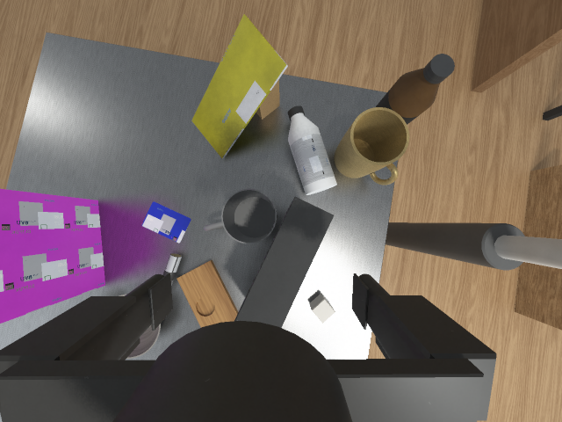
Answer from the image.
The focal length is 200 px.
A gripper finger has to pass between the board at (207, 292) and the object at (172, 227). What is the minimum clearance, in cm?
6.0 cm.

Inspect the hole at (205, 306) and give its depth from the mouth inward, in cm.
0.6 cm.

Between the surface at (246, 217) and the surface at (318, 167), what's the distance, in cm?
16.9 cm.

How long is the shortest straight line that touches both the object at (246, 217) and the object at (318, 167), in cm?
6.3 cm.

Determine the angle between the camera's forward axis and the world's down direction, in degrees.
3°.

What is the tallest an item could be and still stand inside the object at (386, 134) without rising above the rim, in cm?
10.0 cm.

